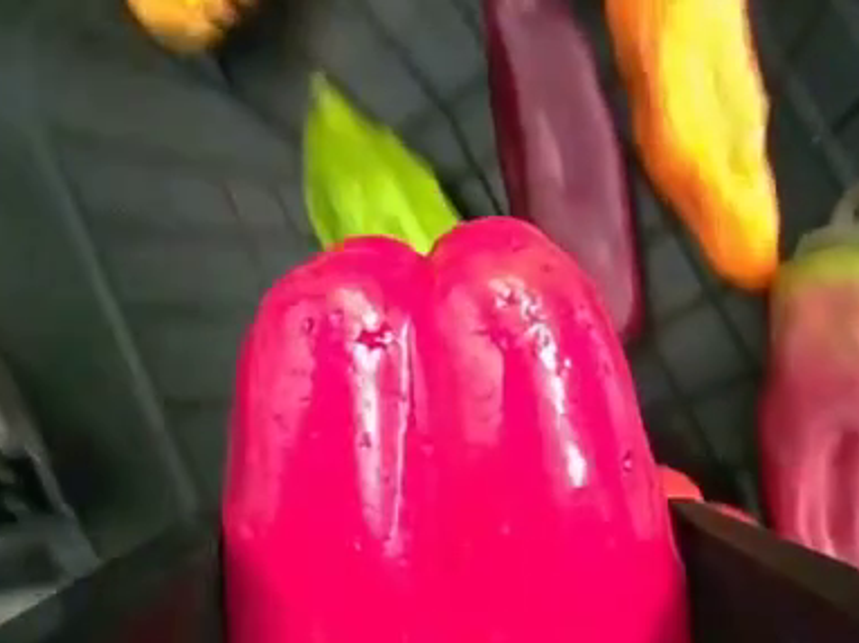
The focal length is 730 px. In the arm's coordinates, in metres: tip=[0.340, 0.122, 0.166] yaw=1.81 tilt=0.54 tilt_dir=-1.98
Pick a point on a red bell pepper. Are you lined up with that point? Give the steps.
Red bell pepper: pixel (448, 495)
Spot straight below the gripper: (462, 531)
Offset right in the picture ≈ 0.005 m
Offset up in the picture ≈ 0.008 m
Picture right, in the arm's axes = (cos(yaw), sin(yaw)) = (cos(1.81), sin(1.81)) = (-0.237, 0.972)
Picture up, in the arm's axes = (-sin(yaw), cos(yaw)) = (-0.972, -0.237)
Move = offset right · picture right + offset up · picture up = 0.005 · (-0.237, 0.972) + 0.008 · (-0.972, -0.237) = (-0.009, 0.003) m
Goal = tip + move = (0.340, 0.122) + (-0.009, 0.003) = (0.331, 0.125) m
Length of the move = √((-0.009)² + 0.003²) = 0.009 m
Lined up (within 0.02 m)? 0.009 < 0.02, so yes
